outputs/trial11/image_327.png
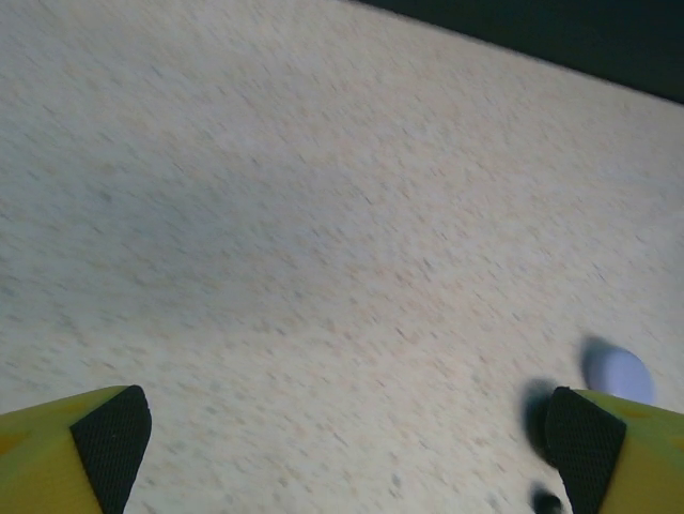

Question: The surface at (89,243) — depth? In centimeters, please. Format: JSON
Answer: {"answer_cm": 22.9}

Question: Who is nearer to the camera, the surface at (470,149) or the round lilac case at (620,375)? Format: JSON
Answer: {"answer": "round lilac case at (620,375)"}

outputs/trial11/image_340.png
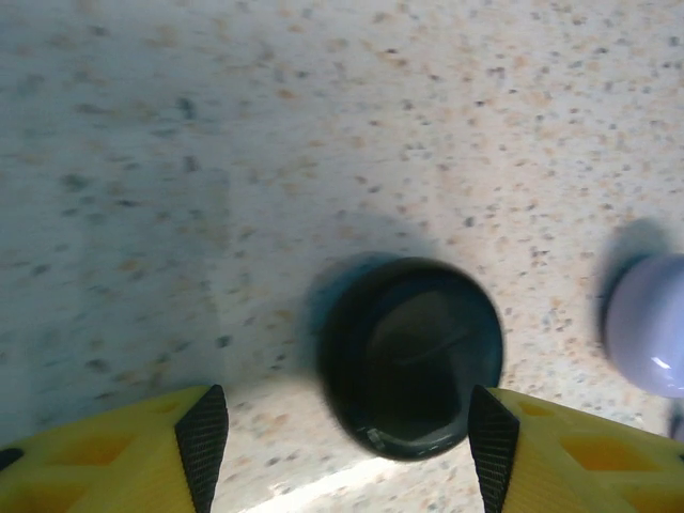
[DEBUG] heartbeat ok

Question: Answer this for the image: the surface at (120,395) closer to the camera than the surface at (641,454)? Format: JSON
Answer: {"answer": false}

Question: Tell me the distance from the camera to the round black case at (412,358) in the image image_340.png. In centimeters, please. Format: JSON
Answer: {"answer_cm": 9.4}

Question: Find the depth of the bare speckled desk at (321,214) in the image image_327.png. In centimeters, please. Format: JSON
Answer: {"answer_cm": 28.7}

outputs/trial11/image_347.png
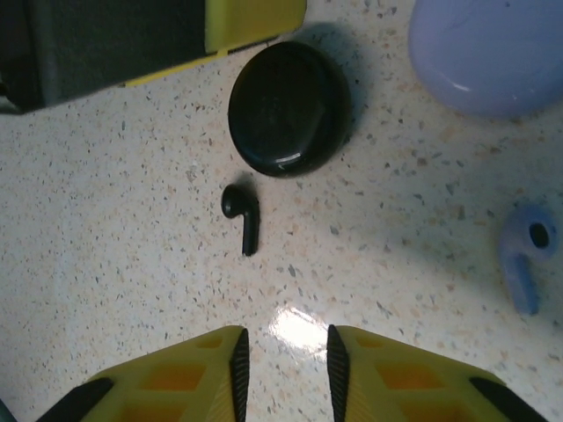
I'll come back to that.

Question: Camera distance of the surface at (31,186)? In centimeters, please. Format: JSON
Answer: {"answer_cm": 27.5}

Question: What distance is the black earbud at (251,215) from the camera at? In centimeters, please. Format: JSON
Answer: {"answer_cm": 15.2}

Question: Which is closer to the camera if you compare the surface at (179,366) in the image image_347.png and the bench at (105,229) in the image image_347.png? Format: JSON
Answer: {"answer": "surface at (179,366) in the image image_347.png"}

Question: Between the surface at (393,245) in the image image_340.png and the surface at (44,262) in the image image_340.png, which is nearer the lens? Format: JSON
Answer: {"answer": "surface at (44,262) in the image image_340.png"}

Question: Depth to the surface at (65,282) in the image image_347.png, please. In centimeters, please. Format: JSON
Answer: {"answer_cm": 25.5}

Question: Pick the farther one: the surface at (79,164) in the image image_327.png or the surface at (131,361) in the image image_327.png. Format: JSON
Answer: {"answer": "surface at (79,164) in the image image_327.png"}

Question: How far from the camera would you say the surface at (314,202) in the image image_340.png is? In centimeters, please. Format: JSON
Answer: {"answer_cm": 10.1}

